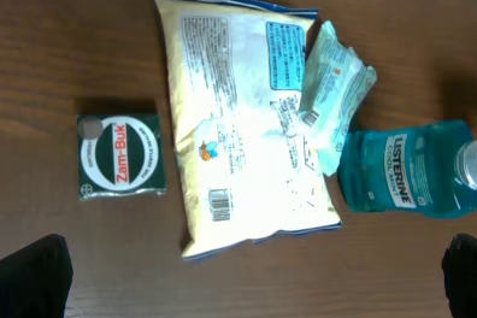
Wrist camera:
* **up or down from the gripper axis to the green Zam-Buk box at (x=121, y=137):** Down
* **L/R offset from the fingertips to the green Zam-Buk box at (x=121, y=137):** Left: 10 centimeters
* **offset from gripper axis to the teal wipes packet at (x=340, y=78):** Right: 8 centimeters; down: 5 centimeters
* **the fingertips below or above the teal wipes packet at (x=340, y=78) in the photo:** Below
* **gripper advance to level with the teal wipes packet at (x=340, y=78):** 27 centimeters
